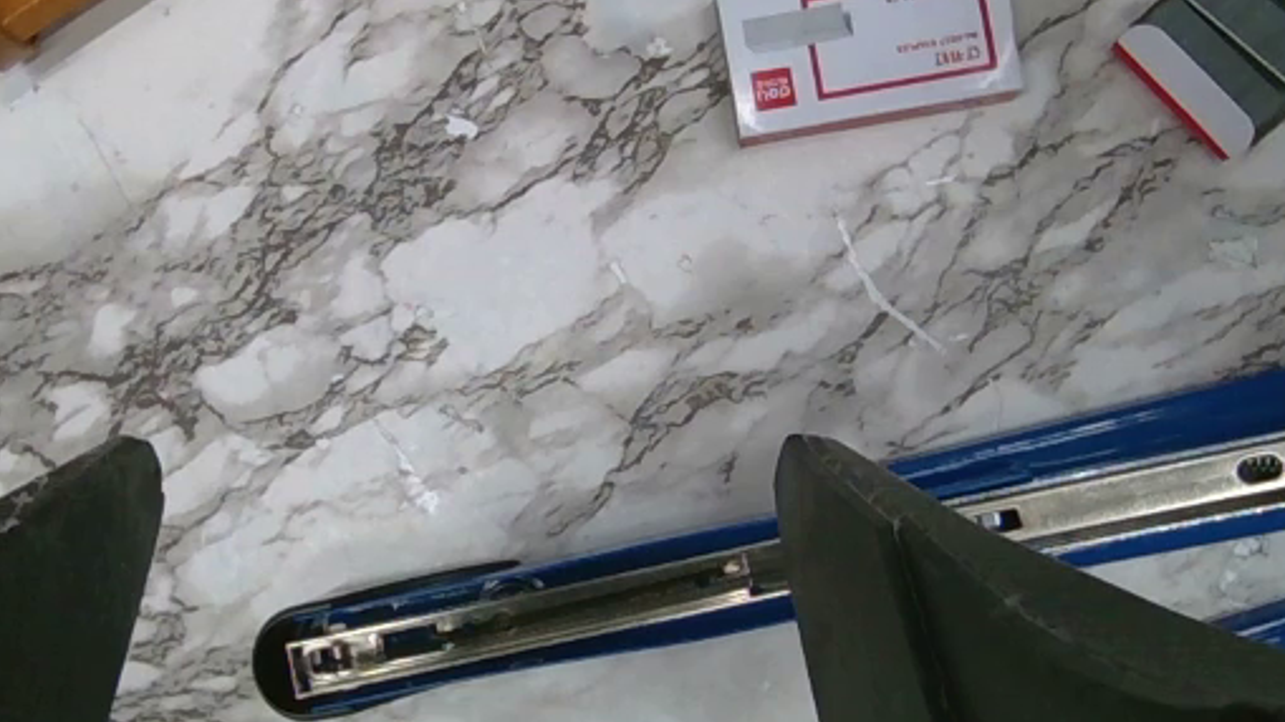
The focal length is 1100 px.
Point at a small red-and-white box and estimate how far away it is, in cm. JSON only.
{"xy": [867, 44], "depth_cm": 26.6}
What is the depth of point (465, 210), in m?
0.289
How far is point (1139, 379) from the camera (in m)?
0.261
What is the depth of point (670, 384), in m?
0.278
